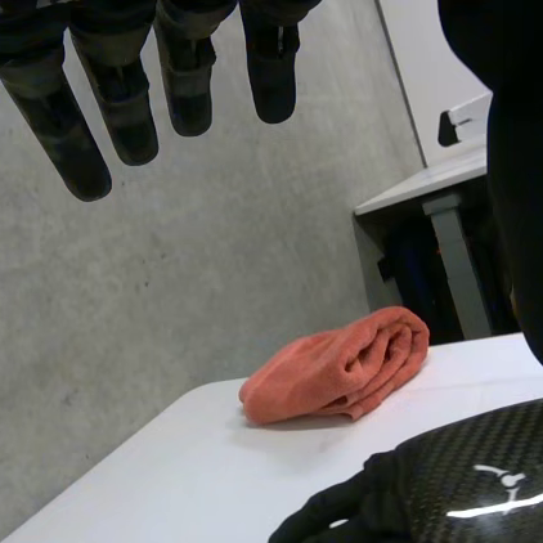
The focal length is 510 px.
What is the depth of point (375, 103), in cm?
214.5
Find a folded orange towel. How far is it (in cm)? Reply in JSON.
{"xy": [345, 367], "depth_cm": 55.4}
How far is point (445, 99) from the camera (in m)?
2.217
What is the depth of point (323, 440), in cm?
55.5
